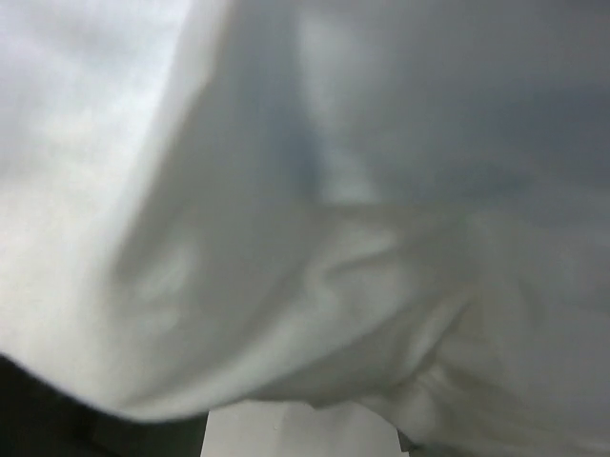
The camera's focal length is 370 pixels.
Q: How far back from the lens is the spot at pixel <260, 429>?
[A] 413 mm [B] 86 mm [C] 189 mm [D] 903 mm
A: C
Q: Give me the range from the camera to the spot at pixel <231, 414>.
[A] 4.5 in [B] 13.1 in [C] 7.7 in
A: C
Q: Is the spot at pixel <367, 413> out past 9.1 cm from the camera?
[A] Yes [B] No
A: A
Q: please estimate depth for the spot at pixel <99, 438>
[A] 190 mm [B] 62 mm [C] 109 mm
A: B
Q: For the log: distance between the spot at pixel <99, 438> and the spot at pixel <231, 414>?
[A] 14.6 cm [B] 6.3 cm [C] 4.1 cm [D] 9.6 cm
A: A
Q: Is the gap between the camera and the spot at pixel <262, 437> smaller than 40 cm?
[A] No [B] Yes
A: B
